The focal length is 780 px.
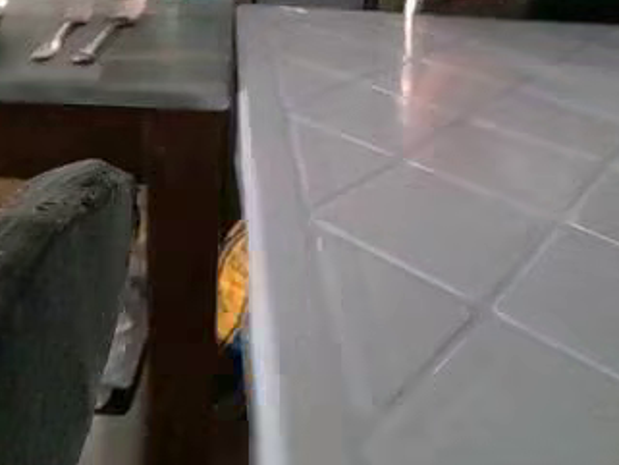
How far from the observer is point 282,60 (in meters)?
0.684

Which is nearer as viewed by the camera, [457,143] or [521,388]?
[521,388]

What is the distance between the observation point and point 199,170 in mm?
647

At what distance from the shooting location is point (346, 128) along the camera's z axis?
0.540 metres

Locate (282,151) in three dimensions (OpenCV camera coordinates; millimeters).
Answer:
(-17, -52, 490)

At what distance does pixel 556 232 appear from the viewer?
42.0 centimetres

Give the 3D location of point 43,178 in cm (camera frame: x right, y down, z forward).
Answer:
(-3.0, -0.6, 8.8)

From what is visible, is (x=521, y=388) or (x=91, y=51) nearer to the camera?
(x=521, y=388)

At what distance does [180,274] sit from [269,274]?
0.362 metres

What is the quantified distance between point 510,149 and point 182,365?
39.1 cm

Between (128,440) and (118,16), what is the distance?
0.607m

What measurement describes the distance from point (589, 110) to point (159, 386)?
18.41 inches

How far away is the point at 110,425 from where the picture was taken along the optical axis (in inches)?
41.42

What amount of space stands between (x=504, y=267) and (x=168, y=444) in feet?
1.740

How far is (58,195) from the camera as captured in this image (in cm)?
8.3

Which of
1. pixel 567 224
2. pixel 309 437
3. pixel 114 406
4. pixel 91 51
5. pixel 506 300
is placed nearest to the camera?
pixel 309 437

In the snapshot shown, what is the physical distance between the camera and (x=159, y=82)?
1.984ft

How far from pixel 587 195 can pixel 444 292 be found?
0.160 metres

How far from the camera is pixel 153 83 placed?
1.968 feet

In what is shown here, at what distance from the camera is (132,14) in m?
0.741

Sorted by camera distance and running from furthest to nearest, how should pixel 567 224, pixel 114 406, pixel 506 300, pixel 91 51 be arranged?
pixel 114 406 > pixel 91 51 > pixel 567 224 > pixel 506 300

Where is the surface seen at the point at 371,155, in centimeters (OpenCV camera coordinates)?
(3.9, -5.0, 49.9)

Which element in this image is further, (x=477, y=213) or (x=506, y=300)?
(x=477, y=213)
